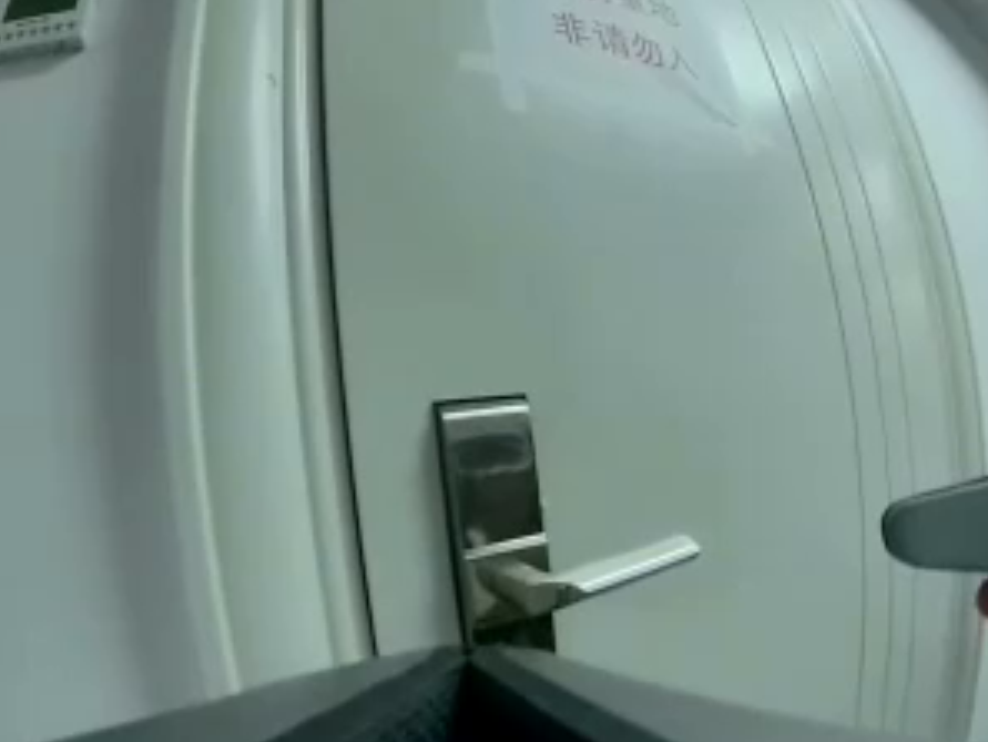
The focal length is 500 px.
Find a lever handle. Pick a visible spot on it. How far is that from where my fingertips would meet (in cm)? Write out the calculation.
Where the fingertips would meet: at (503, 647), depth ≈ 11.0 cm
Lever handle: at (533, 590), depth ≈ 29.9 cm
Forward = object depth − fingertip depth = 29.9 − 11.0 = 18.9 cm
Right of the fingertips ≈ 3.2 cm
Down from the fingertips ≈ 5.4 cm
Straight-line distance = √(forward² + right² + down²) = √(18.9² + 3.2² + 5.4²) = 19.9 cm
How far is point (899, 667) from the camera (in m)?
0.505
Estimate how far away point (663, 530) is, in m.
0.377
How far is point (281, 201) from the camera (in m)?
0.297
